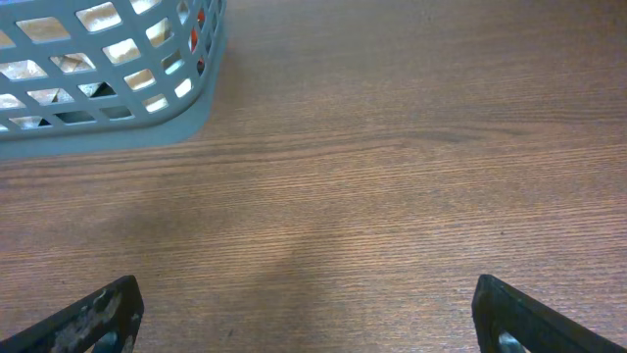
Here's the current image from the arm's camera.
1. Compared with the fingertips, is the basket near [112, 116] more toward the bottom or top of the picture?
top
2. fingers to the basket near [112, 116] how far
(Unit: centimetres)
24.5 centimetres
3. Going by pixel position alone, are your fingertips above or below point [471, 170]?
below
